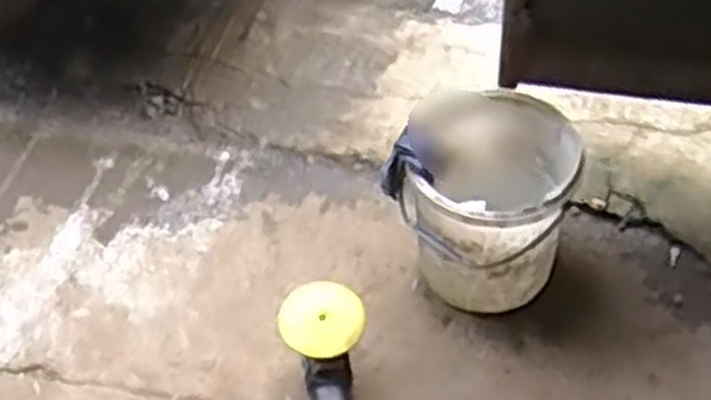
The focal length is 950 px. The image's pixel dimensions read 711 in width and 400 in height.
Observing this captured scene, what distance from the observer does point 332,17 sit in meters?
2.326

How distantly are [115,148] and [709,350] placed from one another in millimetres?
1310

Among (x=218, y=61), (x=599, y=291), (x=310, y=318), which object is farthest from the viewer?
(x=218, y=61)

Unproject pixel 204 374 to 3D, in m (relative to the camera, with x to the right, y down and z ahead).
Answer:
(-0.278, 0.321, 1.724)

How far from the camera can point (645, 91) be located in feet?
6.124

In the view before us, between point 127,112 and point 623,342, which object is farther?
point 127,112

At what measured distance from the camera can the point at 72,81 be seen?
223.3 centimetres

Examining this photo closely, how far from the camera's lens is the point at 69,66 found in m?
2.244

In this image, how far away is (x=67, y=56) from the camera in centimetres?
229.8

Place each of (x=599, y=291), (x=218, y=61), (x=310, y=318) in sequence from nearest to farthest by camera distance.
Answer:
(x=310, y=318) < (x=599, y=291) < (x=218, y=61)

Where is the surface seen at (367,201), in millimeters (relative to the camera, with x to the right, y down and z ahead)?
(25, 3, 1981)

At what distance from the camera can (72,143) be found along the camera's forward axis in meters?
2.134

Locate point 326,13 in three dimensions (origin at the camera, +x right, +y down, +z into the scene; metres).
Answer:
(-0.070, -0.450, 2.329)

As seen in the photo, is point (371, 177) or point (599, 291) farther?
point (371, 177)

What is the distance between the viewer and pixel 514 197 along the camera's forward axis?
68.65 inches

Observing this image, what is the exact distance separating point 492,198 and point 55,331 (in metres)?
0.869

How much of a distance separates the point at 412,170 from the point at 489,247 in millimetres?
187

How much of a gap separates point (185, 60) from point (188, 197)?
1.269 ft

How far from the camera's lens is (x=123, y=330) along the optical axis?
1799 mm

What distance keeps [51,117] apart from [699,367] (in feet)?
4.908

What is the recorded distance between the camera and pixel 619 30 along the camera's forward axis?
5.739 ft

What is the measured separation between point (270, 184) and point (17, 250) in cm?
54.1

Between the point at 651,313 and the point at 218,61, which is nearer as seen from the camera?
the point at 651,313
